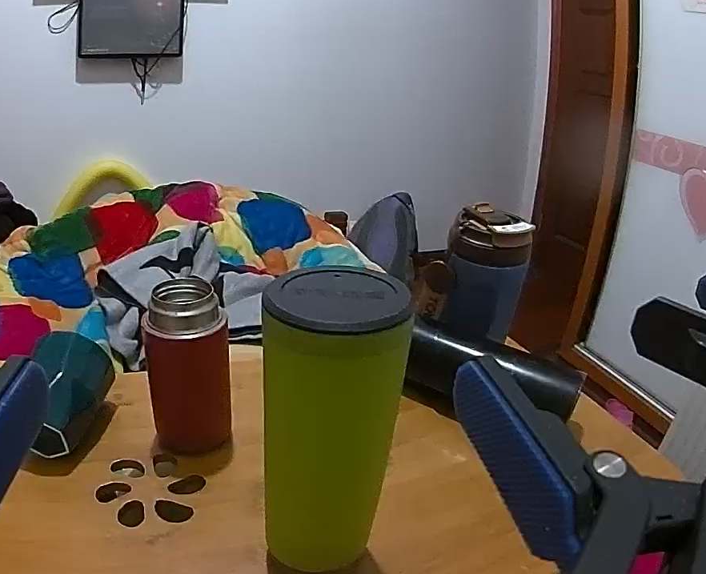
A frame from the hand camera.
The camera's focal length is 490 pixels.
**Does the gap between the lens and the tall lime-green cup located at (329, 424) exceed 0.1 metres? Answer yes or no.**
Yes

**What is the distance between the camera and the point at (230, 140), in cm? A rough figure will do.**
Approximately 191 centimetres

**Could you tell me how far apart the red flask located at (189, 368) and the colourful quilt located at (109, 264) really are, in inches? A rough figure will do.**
Approximately 22 inches

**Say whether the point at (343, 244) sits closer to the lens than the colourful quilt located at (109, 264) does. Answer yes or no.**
No

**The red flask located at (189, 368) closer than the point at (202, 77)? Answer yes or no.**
Yes

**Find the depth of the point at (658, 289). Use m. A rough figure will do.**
Approximately 1.39 metres

